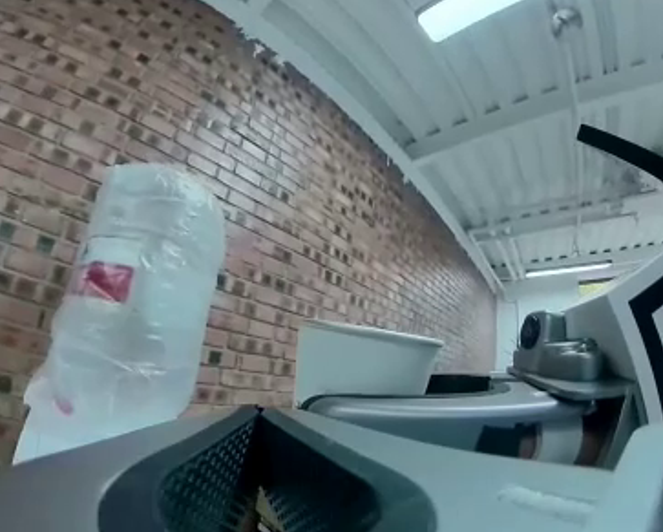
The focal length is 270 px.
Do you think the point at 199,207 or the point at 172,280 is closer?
the point at 172,280

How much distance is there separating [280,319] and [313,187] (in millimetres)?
603

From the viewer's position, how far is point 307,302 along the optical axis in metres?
1.082

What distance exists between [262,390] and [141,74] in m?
1.153

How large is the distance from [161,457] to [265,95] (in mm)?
1319

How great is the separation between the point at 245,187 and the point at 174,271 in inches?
25.50

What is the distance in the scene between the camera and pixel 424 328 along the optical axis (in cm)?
192.4

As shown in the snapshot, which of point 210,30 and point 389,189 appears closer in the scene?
point 210,30

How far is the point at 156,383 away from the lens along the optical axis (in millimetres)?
308

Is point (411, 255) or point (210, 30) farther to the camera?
point (411, 255)

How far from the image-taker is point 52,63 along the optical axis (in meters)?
0.432

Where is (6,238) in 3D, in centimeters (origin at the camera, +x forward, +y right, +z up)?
(35.1, -72.5, 7.9)

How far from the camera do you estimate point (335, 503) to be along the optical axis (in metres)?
0.064

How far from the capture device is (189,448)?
0.206 feet

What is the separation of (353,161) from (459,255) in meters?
1.831

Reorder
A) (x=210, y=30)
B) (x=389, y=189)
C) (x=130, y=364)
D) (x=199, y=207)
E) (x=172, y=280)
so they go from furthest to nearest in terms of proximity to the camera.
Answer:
(x=389, y=189)
(x=210, y=30)
(x=199, y=207)
(x=172, y=280)
(x=130, y=364)

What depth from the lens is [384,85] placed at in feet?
5.911

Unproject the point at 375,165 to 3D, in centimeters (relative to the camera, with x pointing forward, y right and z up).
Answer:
(170.6, 28.4, 61.7)

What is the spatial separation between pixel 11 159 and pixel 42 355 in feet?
1.663

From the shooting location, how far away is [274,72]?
115.6 cm

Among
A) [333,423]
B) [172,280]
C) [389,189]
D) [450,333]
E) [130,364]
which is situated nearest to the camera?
[333,423]

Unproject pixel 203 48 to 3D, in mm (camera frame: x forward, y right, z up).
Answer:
(864, -452, 890)

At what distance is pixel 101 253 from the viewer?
0.298 metres
